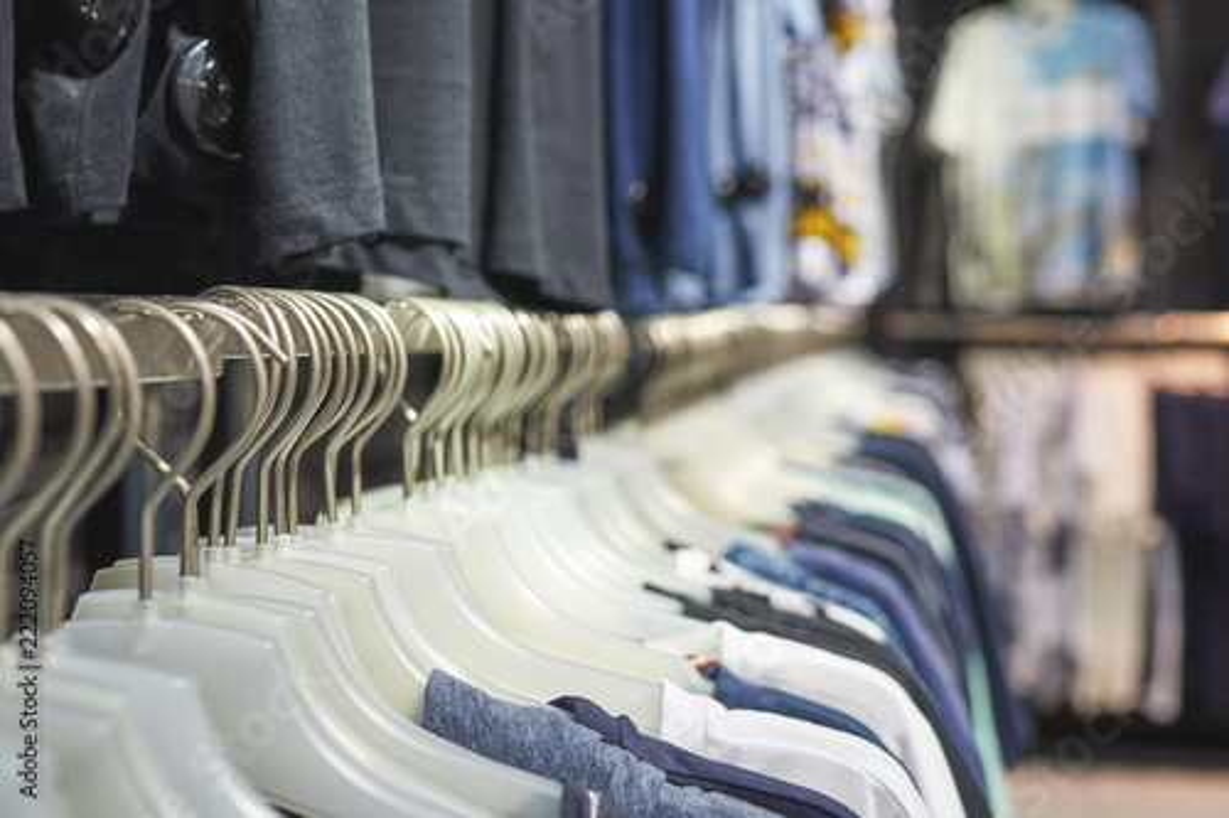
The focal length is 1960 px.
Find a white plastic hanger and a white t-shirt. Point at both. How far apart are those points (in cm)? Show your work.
White plastic hanger: pixel (333, 659), depth ~ 98.1 cm
White t-shirt: pixel (849, 698), depth ~ 119.4 cm
Gap across the image ~ 28.8 cm
Depth gap = 119.4 - 98.1 = 21.3 cm
Distance = sqrt(gap across the image**2 + depth gap**2) = sqrt(28.8**2 + 21.3**2) = 35.8 cm
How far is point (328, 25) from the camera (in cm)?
107.1
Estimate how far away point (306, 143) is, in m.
1.063
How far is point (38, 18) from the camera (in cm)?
104.3
